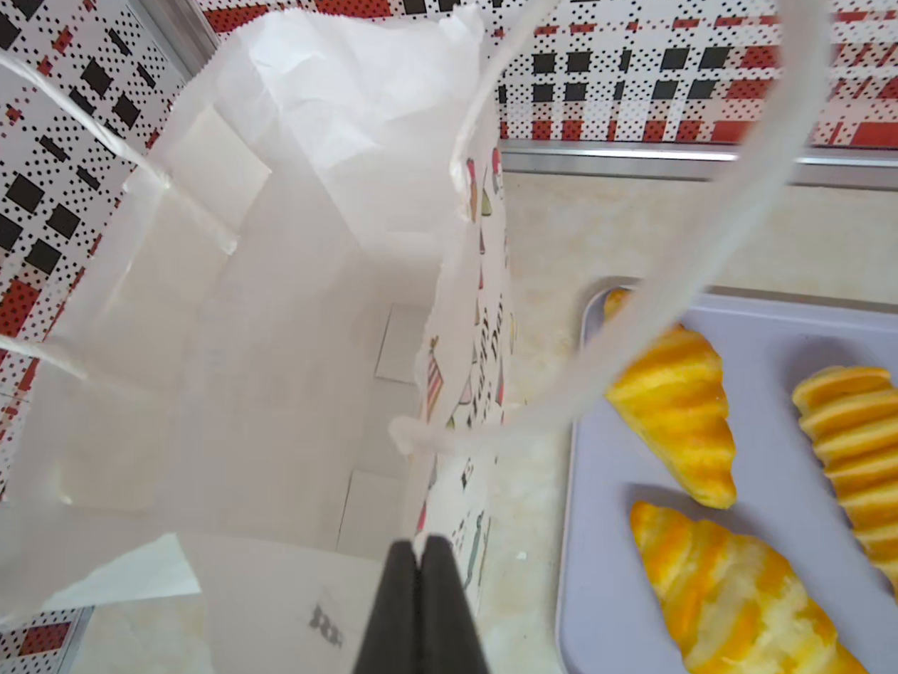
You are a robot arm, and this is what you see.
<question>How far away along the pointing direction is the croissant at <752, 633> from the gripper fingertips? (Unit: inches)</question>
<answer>3.5 inches forward.</answer>
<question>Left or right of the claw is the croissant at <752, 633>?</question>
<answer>Right, I think.</answer>
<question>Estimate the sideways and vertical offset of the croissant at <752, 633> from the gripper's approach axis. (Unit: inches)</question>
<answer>Shift 7.1 inches right and 7.1 inches down.</answer>
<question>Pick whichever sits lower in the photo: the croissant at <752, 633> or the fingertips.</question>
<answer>The croissant at <752, 633> is lower in the photo.</answer>
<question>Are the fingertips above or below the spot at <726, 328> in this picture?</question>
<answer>The fingertips appear below the spot at <726, 328> in the picture.</answer>
